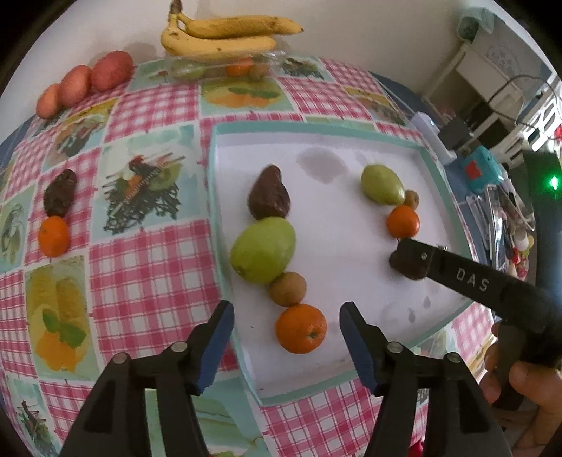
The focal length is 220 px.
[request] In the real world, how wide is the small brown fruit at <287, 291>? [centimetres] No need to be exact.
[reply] My estimate is 3 centimetres.
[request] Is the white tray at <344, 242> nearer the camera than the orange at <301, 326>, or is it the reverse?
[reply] The orange, I think.
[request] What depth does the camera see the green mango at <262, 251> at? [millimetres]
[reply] It's about 136 millimetres away.
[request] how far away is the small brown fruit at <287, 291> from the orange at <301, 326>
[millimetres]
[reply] That's roughly 26 millimetres.
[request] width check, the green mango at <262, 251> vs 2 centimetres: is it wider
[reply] yes
